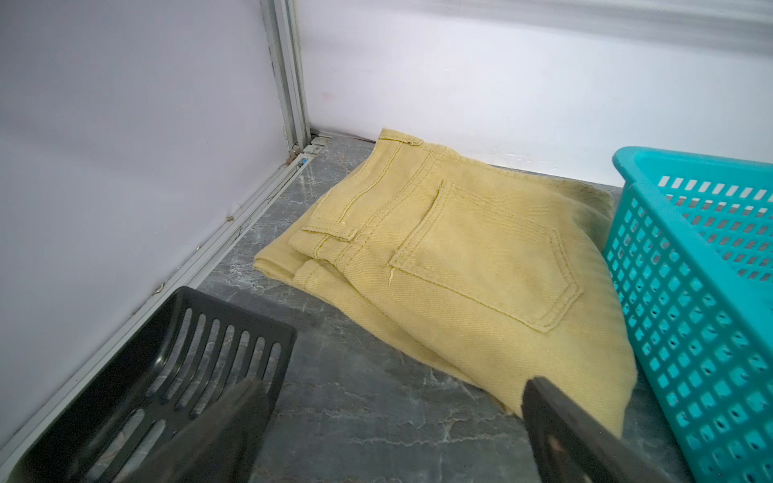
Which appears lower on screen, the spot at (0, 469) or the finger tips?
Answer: the spot at (0, 469)
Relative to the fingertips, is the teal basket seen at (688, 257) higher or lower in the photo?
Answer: higher
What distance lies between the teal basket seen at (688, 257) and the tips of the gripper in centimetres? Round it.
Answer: about 17 cm
